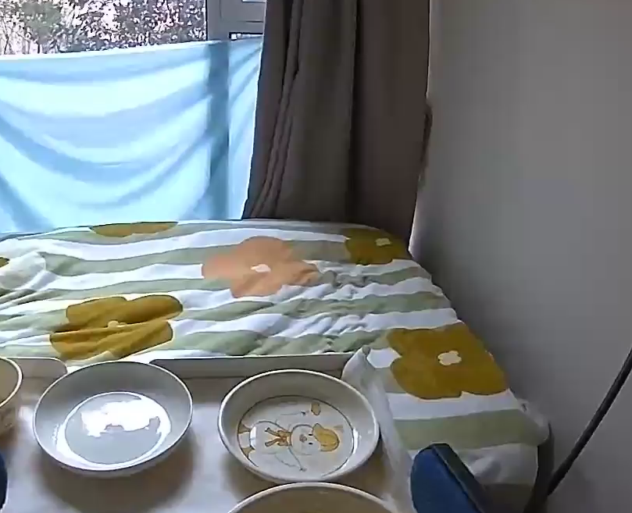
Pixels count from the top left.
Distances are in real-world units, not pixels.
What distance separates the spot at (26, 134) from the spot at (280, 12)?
Approximately 0.99 metres.

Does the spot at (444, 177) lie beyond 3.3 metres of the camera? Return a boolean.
False

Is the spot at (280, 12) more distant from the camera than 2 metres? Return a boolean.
False

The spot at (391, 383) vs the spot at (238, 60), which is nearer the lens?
The spot at (391, 383).

